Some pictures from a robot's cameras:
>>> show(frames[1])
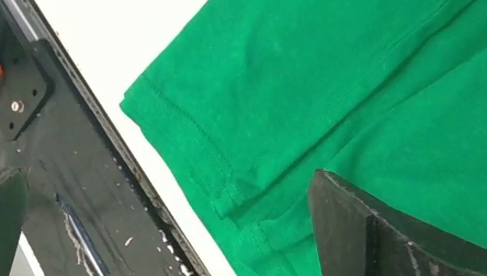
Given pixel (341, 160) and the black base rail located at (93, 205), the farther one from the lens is the black base rail located at (93, 205).
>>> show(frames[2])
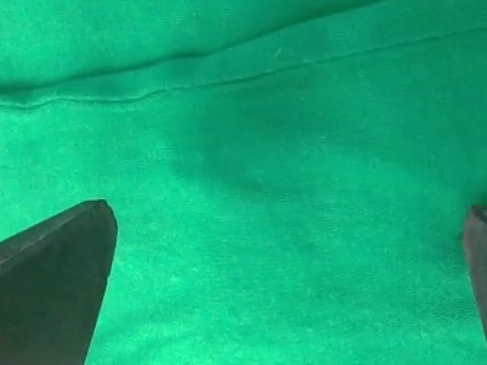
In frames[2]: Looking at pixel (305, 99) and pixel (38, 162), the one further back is pixel (38, 162).
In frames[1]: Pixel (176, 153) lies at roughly 0.306 metres from the camera.
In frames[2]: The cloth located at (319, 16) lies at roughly 0.140 metres from the camera.
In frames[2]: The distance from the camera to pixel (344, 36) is 0.139 metres.
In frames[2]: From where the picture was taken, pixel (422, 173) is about 0.146 metres away.
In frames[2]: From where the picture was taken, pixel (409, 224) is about 0.153 metres away.
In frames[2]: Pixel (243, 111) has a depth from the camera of 0.159 metres.
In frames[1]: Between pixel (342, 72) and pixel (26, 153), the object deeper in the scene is pixel (26, 153).
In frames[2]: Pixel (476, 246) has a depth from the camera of 0.146 metres.
